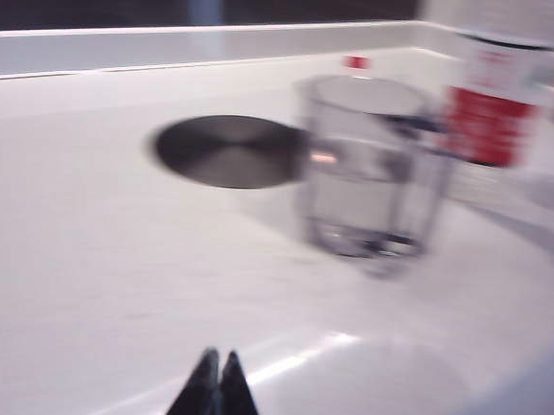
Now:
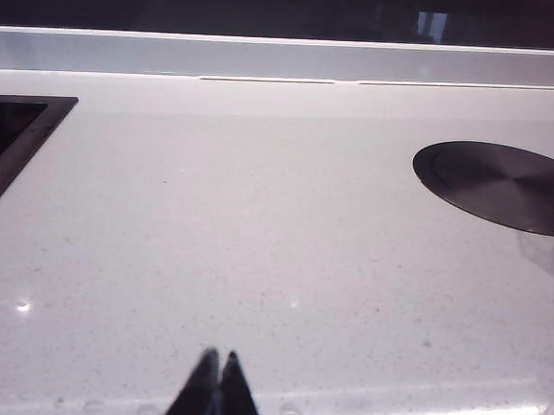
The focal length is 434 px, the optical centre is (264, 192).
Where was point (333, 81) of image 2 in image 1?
[76, 72]
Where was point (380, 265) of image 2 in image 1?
[100, 255]
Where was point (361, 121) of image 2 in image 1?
[103, 110]
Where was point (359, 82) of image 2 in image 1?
[106, 70]
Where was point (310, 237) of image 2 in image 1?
[23, 244]
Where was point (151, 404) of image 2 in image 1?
out of view
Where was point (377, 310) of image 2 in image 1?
[88, 301]
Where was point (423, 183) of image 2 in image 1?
[157, 164]
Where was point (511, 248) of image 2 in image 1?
[229, 207]
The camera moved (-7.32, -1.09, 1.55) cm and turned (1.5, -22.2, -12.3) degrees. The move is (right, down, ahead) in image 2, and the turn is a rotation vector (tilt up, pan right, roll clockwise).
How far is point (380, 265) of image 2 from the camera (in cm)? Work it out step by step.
In image 1: (100, 255)
Lens distortion: small
Corrected for the turn = (100, 255) rotated by (-1.5, 22.2, 12.3) degrees = (264, 245)
Parallax in x = 264 - 380 = -116 px
Pixels from centre = 264 - 264 = 0 px
Depth = (focal length * move right - pixels from centre * move ahead) / parallax = (434 * (-7.32) - 0 * 1.55) / (-116) = (-3176.88 - 0) / (-116) = -3176.88 / (-116) = 27.4 cm
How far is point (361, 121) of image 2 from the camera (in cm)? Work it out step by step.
In image 1: (103, 110)
Lens distortion: small
Corrected for the turn = (103, 110) rotated by (-1.5, 22.2, 12.3) degrees = (295, 113)
Parallax in x = 295 - 361 = -66 px
Pixels from centre = 295 - 264 = 31 px
Depth = (focal length * move right - pixels from centre * move ahead) / parallax = (434 * (-7.32) - 31 * 1.55) / (-66) = (-3176.88 - 48.05) / (-66) = -3224.93 / (-66) = 48.9 cm
